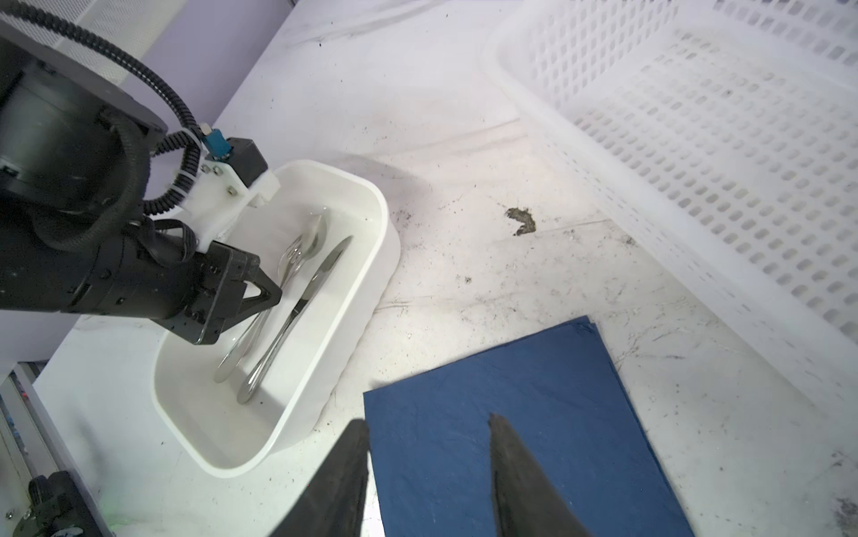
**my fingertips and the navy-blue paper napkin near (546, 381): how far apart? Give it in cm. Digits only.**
17.1

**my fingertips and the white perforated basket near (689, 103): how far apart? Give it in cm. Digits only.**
34.6

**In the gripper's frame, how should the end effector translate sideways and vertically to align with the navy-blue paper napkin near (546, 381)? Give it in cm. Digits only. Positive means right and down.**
(9.6, 9.5)

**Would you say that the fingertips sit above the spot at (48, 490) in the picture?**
yes

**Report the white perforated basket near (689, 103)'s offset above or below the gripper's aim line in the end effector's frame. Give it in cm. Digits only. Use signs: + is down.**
-8.3

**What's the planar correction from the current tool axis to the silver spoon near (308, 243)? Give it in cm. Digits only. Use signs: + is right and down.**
(-13.1, 5.4)

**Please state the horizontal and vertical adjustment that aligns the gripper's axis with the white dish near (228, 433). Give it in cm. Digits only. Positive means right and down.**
(-16.7, 15.4)

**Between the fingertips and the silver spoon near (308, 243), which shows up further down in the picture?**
the fingertips

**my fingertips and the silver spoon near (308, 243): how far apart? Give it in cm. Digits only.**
29.7

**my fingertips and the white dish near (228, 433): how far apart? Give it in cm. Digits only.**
25.2

